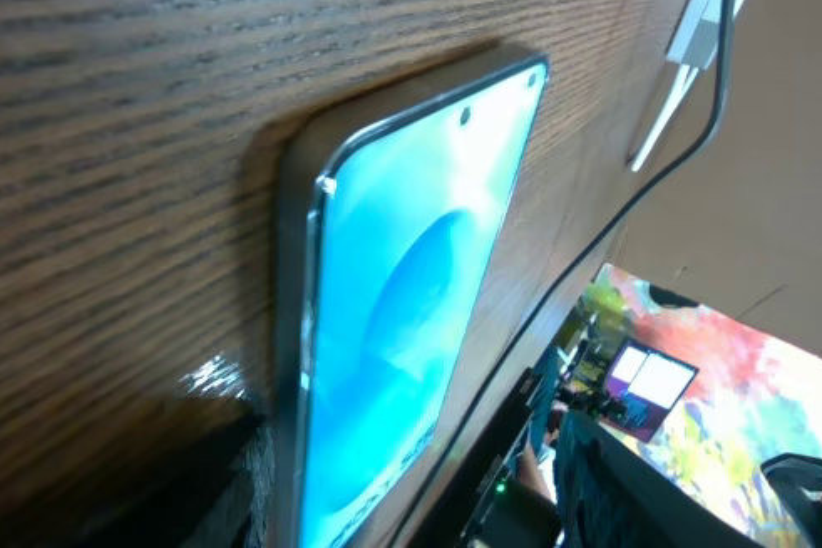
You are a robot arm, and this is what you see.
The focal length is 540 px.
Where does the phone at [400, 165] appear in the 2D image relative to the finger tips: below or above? above
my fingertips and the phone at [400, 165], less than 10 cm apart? yep
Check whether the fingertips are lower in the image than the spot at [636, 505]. nope
